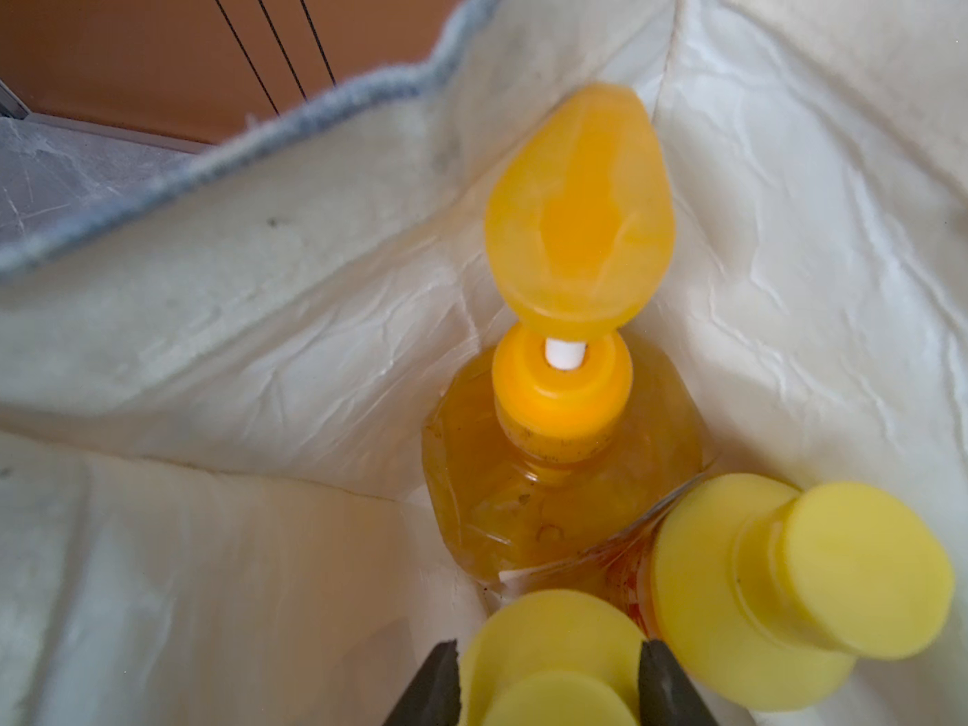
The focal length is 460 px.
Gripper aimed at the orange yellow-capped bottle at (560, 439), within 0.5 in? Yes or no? No
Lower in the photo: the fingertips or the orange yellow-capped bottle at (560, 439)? The fingertips are lower in the photo.
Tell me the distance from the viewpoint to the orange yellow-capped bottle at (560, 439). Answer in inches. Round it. Close to 5 in.
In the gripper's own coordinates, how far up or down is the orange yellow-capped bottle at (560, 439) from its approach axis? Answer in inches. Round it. You'd move 1 in up.
